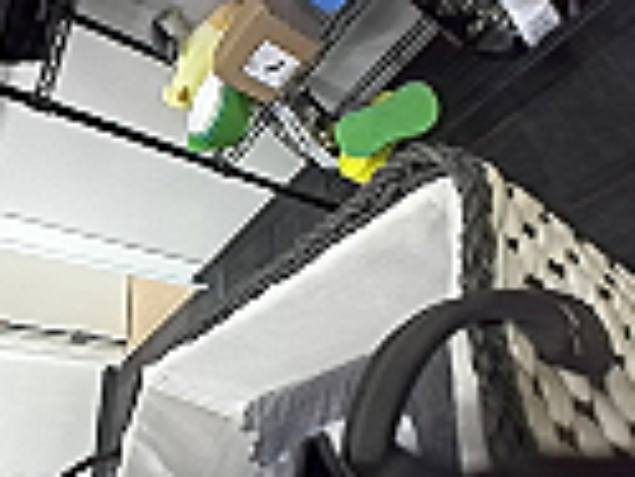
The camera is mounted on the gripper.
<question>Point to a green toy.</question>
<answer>x=383, y=119</answer>
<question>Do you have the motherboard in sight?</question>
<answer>No</answer>
